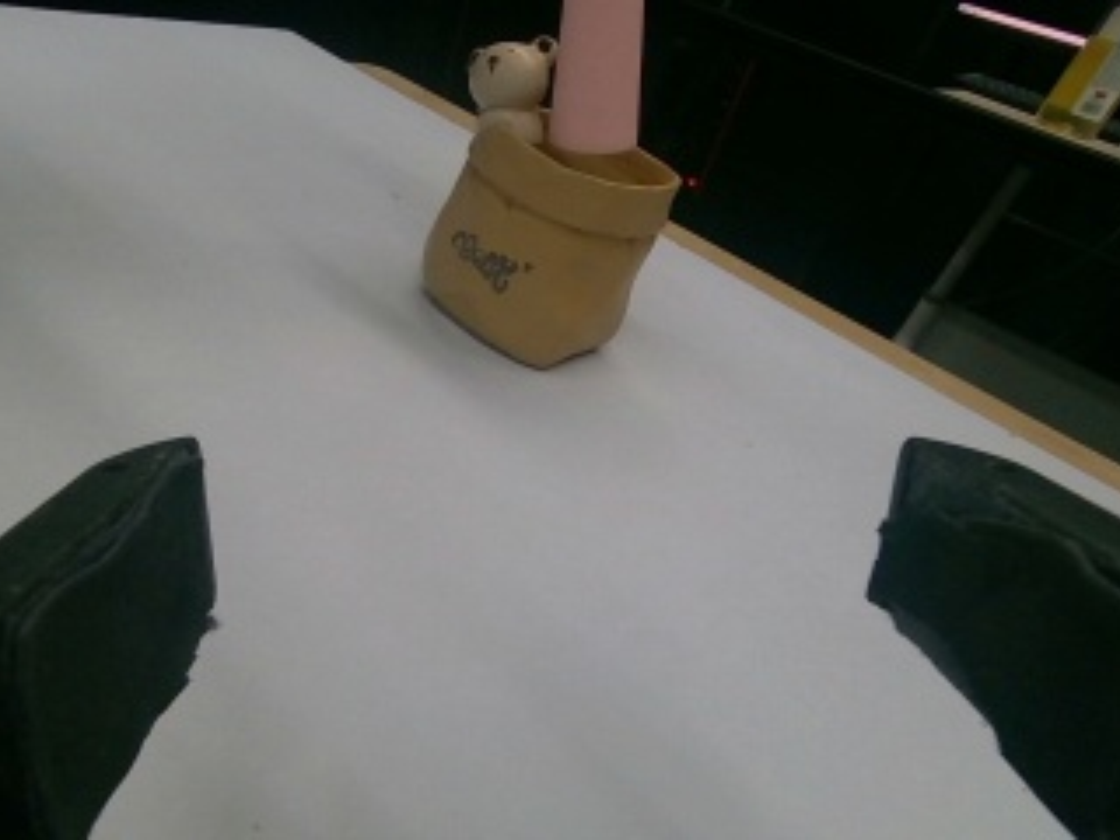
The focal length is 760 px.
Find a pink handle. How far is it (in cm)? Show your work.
Location: (600, 71)
Edges: (555, 74), (639, 78)
Span in the image = √((639 - 555)² + (78 - 74)²) = 84 px
Real span ≈ 2.9 cm
Depth = focal length × real span / span in the image = 760 × 2.9 / 84 = 26.2 cm
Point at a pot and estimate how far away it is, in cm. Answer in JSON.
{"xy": [547, 246], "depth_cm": 26.8}
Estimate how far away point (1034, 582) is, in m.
0.070
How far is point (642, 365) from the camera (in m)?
0.324
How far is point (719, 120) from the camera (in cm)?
180.2
